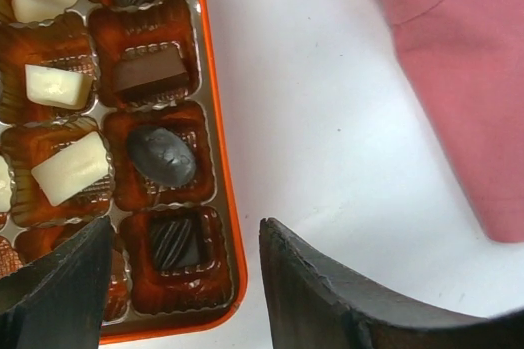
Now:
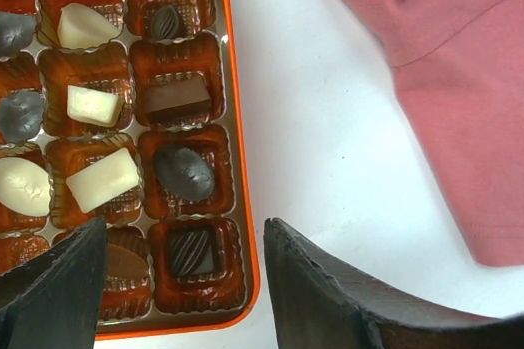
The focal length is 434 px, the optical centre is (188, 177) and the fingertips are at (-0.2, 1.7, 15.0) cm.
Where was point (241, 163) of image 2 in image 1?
[220, 143]
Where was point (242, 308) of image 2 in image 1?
[228, 306]
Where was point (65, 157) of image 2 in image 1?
[29, 145]
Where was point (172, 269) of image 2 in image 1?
[154, 262]
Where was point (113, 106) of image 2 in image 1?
[78, 86]
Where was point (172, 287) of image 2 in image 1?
[156, 281]
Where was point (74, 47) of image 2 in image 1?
[28, 21]
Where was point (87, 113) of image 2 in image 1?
[49, 95]
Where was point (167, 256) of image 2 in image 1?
[148, 248]
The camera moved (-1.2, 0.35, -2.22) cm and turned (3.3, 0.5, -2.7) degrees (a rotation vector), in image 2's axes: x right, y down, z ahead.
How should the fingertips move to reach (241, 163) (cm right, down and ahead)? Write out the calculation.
In image 1: (220, 143)
Lens distortion: small
Corrected for the turn = (220, 143) rotated by (-3.3, -0.5, 2.7) degrees = (217, 170)
Parallax in x = 217 - 241 = -24 px
Pixels from centre = 217 - 188 = 29 px
Depth = (focal length × move right - pixels from centre × move ahead) / parallax = (434 × (-1.2) - 29 × (-2.22)) / (-24) = (-520.8 - (-64.38)) / (-24) = -456.42 / (-24) = 19.0 cm
Right of the camera = (x - centre x) × depth / focal length = (241 - 188) × 19.0 / 434 = 2.3 cm
Down from the camera = (y - centre y) × depth / focal length = (163 - 177) × 19.0 / 434 = -0.6 cm
Offset = (right, down, depth) - fingertips = (2.3, -0.6, 19.0) - (-0.2, 1.7, 15.0) = (2.5, -2.3, 4.0) cm
Is that point where the fingertips would close? no
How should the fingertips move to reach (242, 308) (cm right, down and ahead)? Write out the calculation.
In image 1: (228, 306)
Lens distortion: small
Corrected for the turn = (228, 306) rotated by (-3.3, -0.5, 2.7) degrees = (218, 335)
Parallax in y = 335 - 308 = 27 px
Pixels from centre = 335 - 177 = 158 px
Depth = (focal length × move down - pixels from centre × move ahead) / parallax = (434 × 0.35 - 158 × (-2.22)) / 27 = (151.9 - (-350.76)) / 27 = 502.66 / 27 = 18.6 cm
Right of the camera = (x - centre x) × depth / focal length = (242 - 188) × 18.6 / 434 = 2.3 cm
Down from the camera = (y - centre y) × depth / focal length = (308 - 177) × 18.6 / 434 = 5.6 cm
Offset = (right, down, depth) - fingertips = (2.3, 5.6, 18.6) - (-0.2, 1.7, 15.0) = (2.5, 3.9, 3.6) cm
Is that point where the fingertips would close? no
